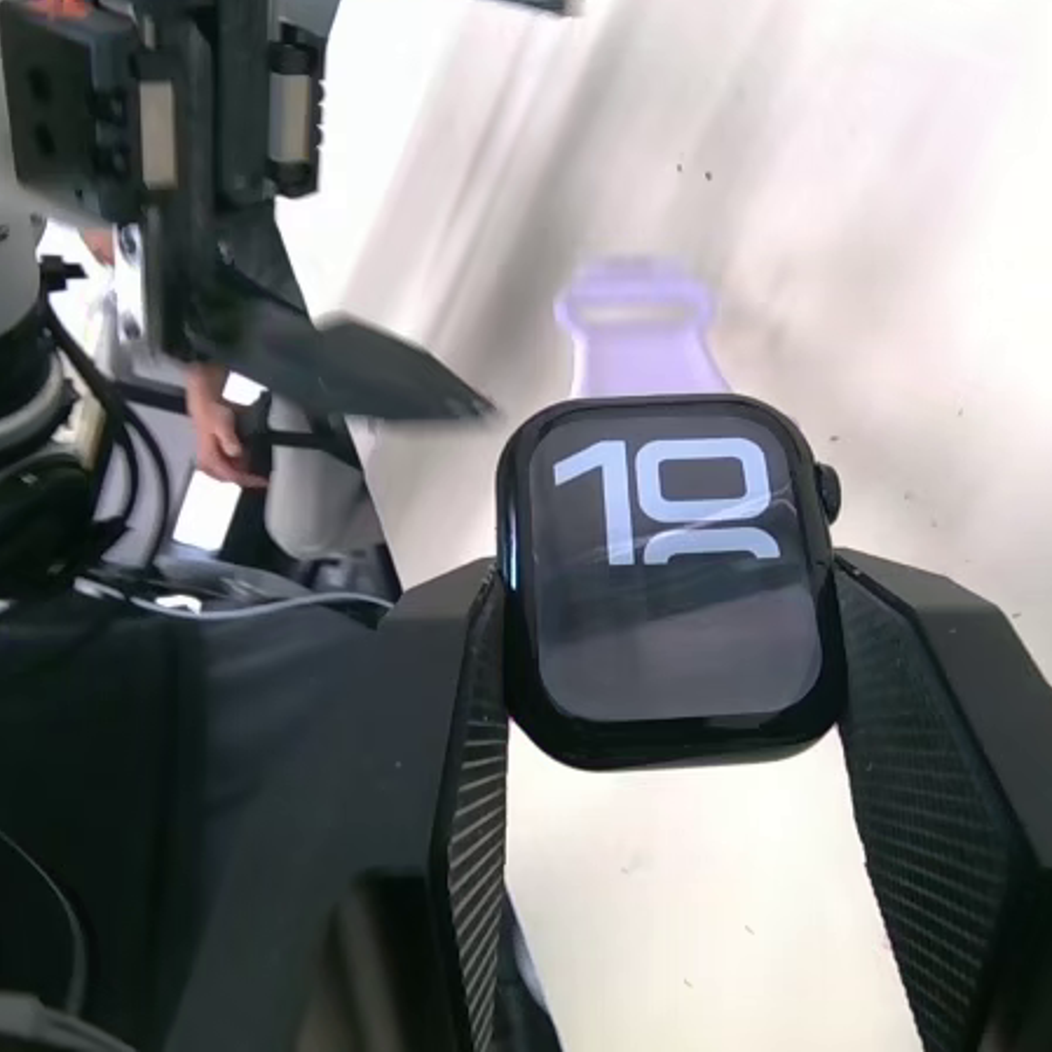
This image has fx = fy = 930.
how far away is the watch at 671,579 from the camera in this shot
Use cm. 9.3 cm.
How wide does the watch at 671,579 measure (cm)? 3.3 cm.
